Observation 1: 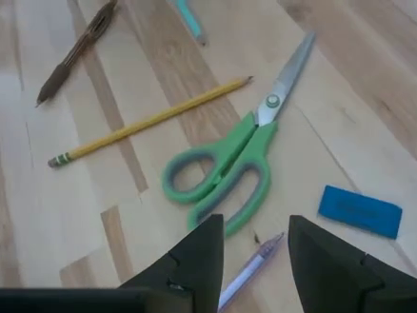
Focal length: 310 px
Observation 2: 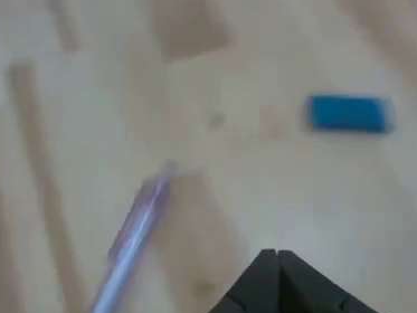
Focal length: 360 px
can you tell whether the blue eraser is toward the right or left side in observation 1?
right
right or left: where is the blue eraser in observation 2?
right
